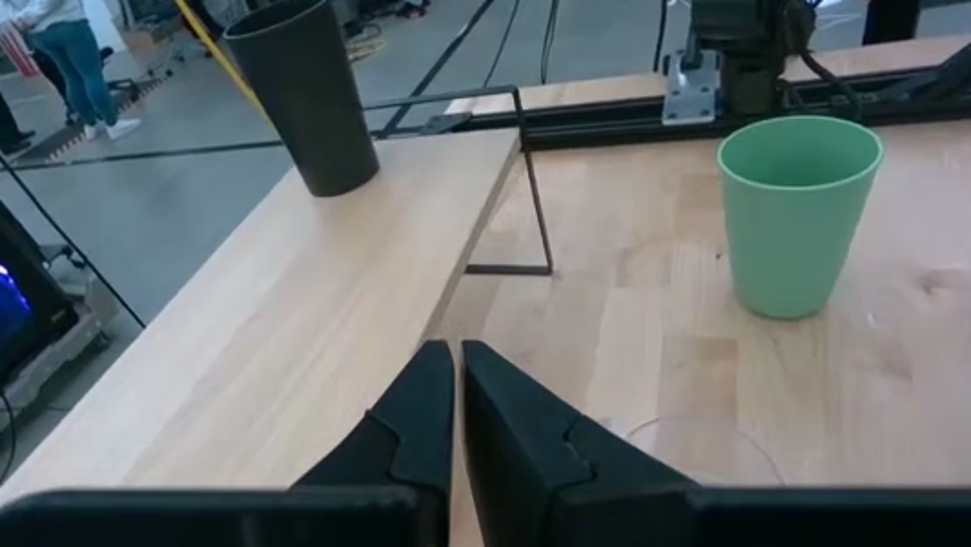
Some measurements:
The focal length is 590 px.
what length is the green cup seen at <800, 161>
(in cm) Roughly 13 centimetres.
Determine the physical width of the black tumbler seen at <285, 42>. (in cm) 6 centimetres
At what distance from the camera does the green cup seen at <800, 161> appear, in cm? About 39 centimetres from the camera.
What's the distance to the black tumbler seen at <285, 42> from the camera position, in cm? It's roughly 37 centimetres from the lens.
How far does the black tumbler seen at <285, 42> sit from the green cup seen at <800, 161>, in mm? Best guess: 350 millimetres.
